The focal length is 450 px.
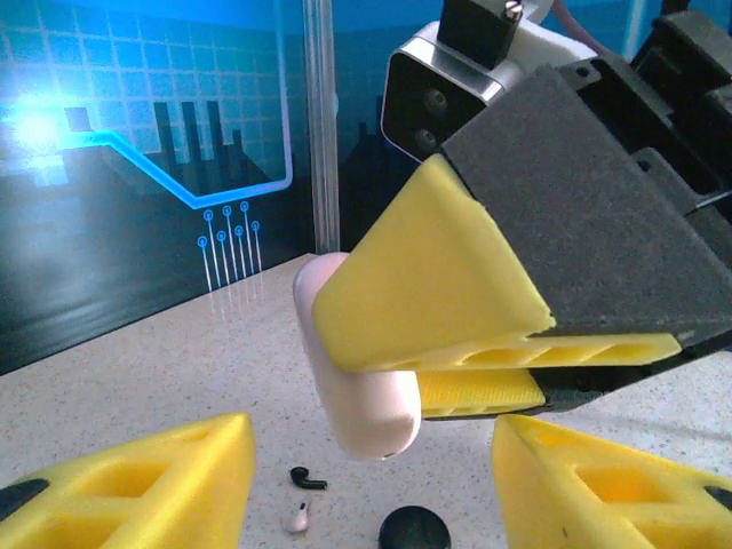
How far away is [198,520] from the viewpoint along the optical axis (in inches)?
2.61

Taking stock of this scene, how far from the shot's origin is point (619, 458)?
0.07 meters

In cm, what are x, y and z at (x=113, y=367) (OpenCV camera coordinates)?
(-30.1, 11.2, 52.7)

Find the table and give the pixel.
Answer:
(137, 366)

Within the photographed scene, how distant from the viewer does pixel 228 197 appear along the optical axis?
733 millimetres

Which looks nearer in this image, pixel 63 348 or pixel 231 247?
pixel 63 348

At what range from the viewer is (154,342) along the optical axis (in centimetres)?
58.1

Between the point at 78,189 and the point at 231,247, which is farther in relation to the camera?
the point at 231,247

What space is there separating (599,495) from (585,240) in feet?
0.13

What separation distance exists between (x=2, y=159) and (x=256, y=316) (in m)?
0.35

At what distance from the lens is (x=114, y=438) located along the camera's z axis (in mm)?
416

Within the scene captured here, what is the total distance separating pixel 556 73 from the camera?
83 millimetres

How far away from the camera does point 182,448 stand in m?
0.07

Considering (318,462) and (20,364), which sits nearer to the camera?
(318,462)

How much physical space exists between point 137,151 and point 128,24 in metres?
0.16

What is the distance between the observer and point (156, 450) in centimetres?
7.2

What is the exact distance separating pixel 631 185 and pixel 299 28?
0.84 meters

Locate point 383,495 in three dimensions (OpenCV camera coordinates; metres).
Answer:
(0.014, 0.176, 0.352)
